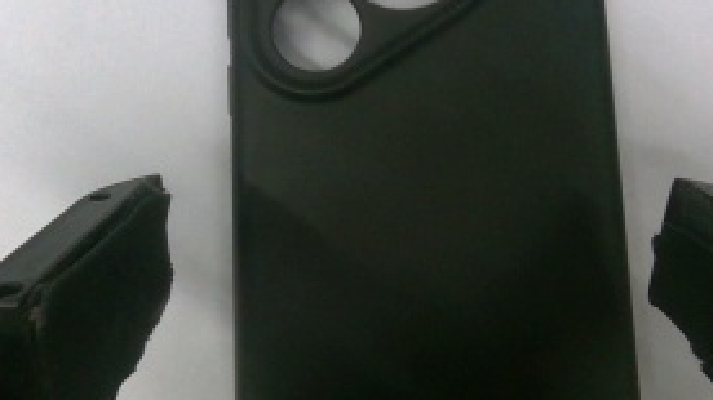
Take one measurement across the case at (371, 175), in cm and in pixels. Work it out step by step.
Actual size ≈ 7.5 cm
Edge pixels: (234, 178), (619, 172)
Apparent size = sqrt((619 - 234)^2 + (178 - 172)^2) = 385 px
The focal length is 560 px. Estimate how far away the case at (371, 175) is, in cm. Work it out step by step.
Depth = focal length * actual size / apparent size = 560 * 7.5 / 385 = 10.9 cm
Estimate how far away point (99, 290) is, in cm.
7.0
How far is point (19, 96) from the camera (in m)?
0.121
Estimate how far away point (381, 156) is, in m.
0.109
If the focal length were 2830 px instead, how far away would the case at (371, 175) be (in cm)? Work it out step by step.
Depth = focal length * actual size / apparent size = 2830 * 7.5 / 385 = 55.1 cm
